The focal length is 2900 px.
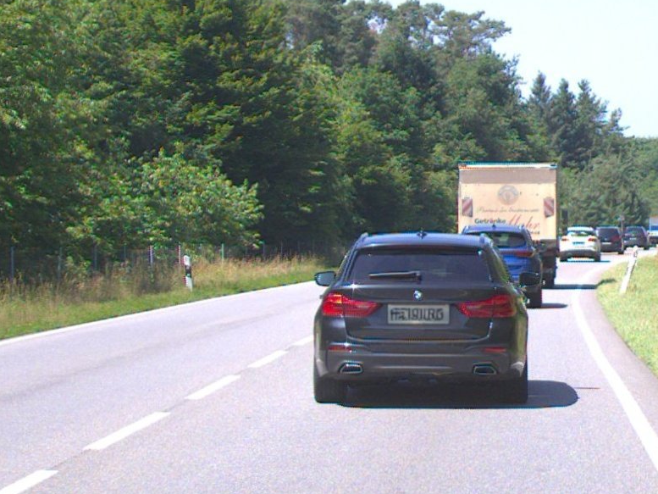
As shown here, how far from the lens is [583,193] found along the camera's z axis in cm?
7348

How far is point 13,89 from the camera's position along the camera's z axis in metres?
64.7

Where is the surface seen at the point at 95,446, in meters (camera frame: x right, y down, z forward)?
(-1.62, 1.37, 20.19)

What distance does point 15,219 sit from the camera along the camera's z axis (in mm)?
64264

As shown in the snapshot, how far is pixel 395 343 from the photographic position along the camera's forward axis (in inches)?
933

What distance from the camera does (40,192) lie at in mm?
66491

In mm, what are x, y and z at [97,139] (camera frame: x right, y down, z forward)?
(-5940, -2753, 75269)

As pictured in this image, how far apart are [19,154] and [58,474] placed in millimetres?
44568

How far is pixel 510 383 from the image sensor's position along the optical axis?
23.8 m

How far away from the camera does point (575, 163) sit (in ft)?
240

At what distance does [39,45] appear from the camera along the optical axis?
64134 millimetres

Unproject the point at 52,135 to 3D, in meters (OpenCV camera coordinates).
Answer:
(-6.38, -2.54, 67.50)

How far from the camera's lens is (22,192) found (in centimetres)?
6816
